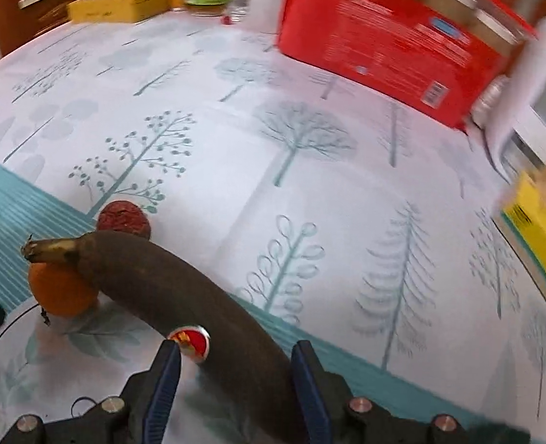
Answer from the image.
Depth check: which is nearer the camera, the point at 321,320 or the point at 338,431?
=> the point at 338,431
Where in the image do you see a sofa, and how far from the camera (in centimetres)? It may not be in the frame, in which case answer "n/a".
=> n/a
